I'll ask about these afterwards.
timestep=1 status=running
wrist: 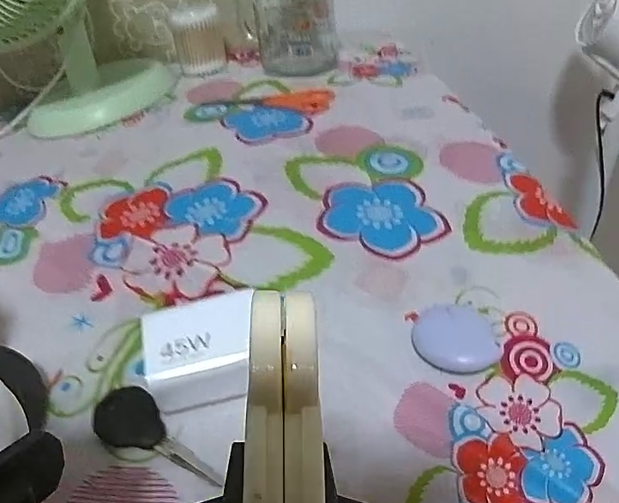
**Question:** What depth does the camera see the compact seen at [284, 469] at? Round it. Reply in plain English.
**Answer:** Depth: 0.08m.

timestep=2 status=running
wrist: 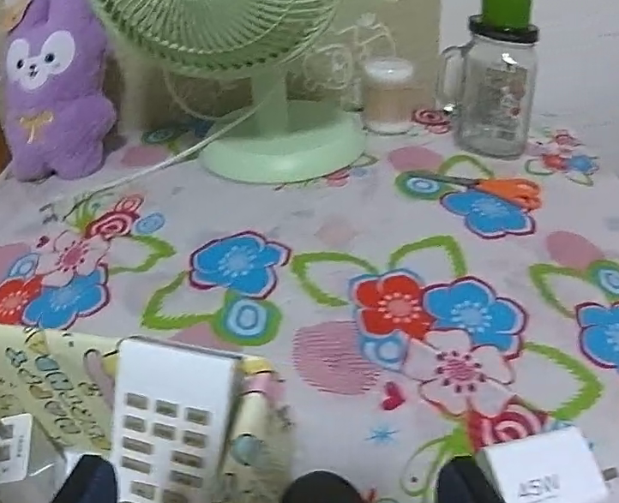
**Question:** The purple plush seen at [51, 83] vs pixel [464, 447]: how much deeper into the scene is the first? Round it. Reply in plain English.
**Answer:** It's 0.23m farther away.

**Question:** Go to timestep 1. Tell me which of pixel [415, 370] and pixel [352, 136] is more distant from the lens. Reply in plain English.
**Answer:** Pixel [352, 136] is further.

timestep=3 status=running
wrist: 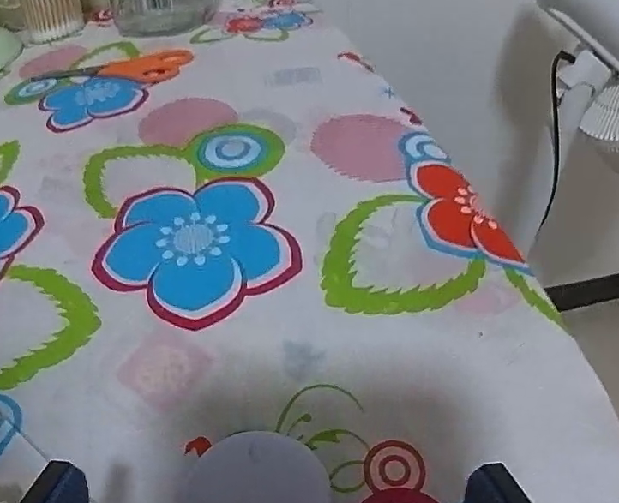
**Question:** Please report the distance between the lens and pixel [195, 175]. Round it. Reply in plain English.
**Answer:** 0.24m, roughly.

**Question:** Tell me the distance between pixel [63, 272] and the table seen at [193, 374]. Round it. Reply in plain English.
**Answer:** It comes to 0.08m.

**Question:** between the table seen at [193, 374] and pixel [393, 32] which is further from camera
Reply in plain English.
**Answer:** Farther: pixel [393, 32]

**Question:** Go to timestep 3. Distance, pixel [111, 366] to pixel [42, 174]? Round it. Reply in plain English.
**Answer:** It comes to 0.14m.

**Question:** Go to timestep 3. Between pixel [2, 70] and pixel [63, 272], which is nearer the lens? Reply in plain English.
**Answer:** Pixel [63, 272], it seems.

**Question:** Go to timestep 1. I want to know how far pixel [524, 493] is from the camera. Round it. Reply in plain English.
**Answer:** Approximately 0.18m.

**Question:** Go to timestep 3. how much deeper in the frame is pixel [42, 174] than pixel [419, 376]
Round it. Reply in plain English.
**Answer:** Pixel [42, 174] is 0.09m farther back.

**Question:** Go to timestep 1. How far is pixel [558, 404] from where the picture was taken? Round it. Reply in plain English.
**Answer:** Estimated at 0.21m.

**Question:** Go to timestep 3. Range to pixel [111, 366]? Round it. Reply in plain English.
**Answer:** 0.16m.

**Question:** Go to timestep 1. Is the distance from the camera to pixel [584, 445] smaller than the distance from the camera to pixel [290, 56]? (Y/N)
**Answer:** Y

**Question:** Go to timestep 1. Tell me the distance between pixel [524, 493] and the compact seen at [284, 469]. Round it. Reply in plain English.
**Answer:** roughly 0.15m

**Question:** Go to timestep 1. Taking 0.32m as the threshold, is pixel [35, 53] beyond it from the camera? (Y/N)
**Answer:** Y

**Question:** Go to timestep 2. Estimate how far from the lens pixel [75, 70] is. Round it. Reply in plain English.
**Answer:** About 0.49m.

